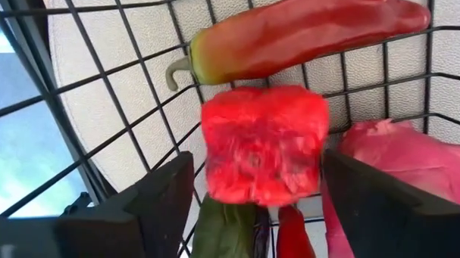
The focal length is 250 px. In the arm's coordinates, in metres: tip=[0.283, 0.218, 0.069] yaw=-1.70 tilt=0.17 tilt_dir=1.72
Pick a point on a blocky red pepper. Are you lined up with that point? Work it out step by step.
Blocky red pepper: at (265, 144)
Spot straight below the gripper: (260, 164)
Error right in the picture ≈ 0.002 m
Error up in the picture ≈ 0.008 m
Picture right, in the arm's axes = (cos(yaw), sin(yaw)) = (cos(-1.70), sin(-1.70)) = (-0.129, -0.992)
Picture up, in the arm's axes = (-sin(yaw), cos(yaw)) = (0.992, -0.129)
Move = error right × picture right + error up × picture up = 0.002 × (-0.129, -0.992) + 0.008 × (0.992, -0.129) = (0.008, -0.003) m
Goal = tip + move = (0.283, 0.218) + (0.008, -0.003) = (0.291, 0.215) m
Length of the move = √(0.008² + (-0.003)²) = 0.009 m
Lined up (within 0.02 m)? 0.009 < 0.02, so yes
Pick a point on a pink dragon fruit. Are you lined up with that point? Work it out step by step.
Pink dragon fruit: at (412, 160)
Spot straight below the gripper: (260, 164)
Error right in the picture ≈ 0.073 m
Error up in the picture ≈ -0.003 m
Picture right, in the arm's axes = (cos(yaw), sin(yaw)) = (cos(-1.70), sin(-1.70)) = (-0.129, -0.992)
Picture up, in the arm's axes = (-sin(yaw), cos(yaw)) = (0.992, -0.129)
Move = error right × picture right + error up × picture up = 0.073 × (-0.129, -0.992) + (-0.003) × (0.992, -0.129) = (-0.012, -0.072) m
Goal = tip + move = (0.283, 0.218) + (-0.012, -0.072) = (0.271, 0.146) m
Length of the move = √((-0.012)² + (-0.072)²) = 0.073 m
Lined up (within 0.02 m)? 0.073 ≥ 0.02, so no
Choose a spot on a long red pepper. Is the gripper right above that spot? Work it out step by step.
Long red pepper: at (299, 31)
Spot straight below the gripper: (260, 164)
Error right in the picture ≈ 0.014 m
Error up in the picture ≈ 0.053 m
Picture right, in the arm's axes = (cos(yaw), sin(yaw)) = (cos(-1.70), sin(-1.70)) = (-0.129, -0.992)
Picture up, in the arm's axes = (-sin(yaw), cos(yaw)) = (0.992, -0.129)
Move = error right × picture right + error up × picture up = 0.014 × (-0.129, -0.992) + 0.053 × (0.992, -0.129) = (0.051, -0.021) m
Goal = tip + move = (0.283, 0.218) + (0.051, -0.021) = (0.334, 0.197) m
Length of the move = √(0.051² + (-0.021)²) = 0.055 m
Lined up (within 0.02 m)? 0.055 ≥ 0.02, so no
